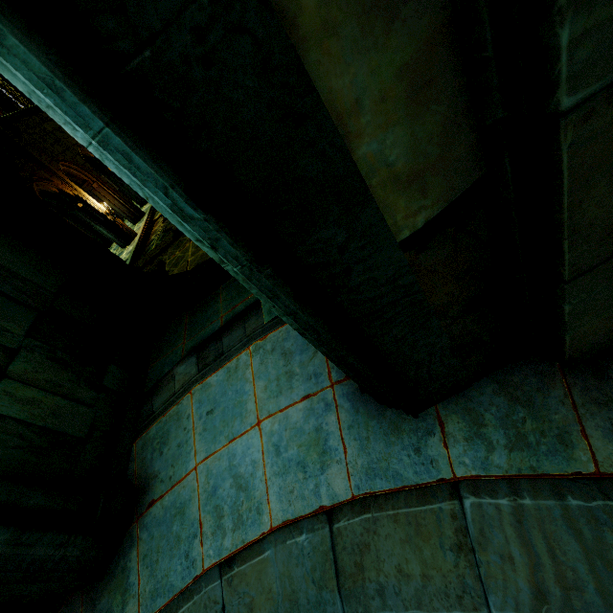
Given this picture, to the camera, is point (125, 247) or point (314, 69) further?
point (125, 247)

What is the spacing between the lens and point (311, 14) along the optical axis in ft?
2.49

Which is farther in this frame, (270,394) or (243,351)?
(243,351)

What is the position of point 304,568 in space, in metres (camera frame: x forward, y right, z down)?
(2.16, -0.02, 1.84)

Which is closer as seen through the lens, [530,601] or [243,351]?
[530,601]

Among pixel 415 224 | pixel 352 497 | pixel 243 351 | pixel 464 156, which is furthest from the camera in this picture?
pixel 243 351

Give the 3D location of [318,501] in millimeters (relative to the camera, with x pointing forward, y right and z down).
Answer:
(2361, 92, 1502)

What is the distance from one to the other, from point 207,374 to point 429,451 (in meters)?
2.92

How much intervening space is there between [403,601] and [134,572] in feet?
8.70

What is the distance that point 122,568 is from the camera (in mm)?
3061

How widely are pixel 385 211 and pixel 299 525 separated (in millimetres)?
2377

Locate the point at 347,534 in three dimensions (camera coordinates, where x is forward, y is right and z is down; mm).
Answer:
(2125, 282, 1584)

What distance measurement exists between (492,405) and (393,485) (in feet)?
2.87

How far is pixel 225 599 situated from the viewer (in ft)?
7.68

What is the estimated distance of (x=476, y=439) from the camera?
2020 mm

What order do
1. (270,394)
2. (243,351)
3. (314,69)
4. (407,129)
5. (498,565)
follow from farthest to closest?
(243,351) > (270,394) > (498,565) > (407,129) > (314,69)

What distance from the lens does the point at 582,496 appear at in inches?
63.7

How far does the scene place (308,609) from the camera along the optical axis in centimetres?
201

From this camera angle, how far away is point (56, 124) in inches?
679

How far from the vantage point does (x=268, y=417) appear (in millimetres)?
3098

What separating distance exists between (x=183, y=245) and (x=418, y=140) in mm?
10162

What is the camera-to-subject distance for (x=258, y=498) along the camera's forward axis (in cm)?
266

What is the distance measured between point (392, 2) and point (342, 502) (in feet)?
8.75
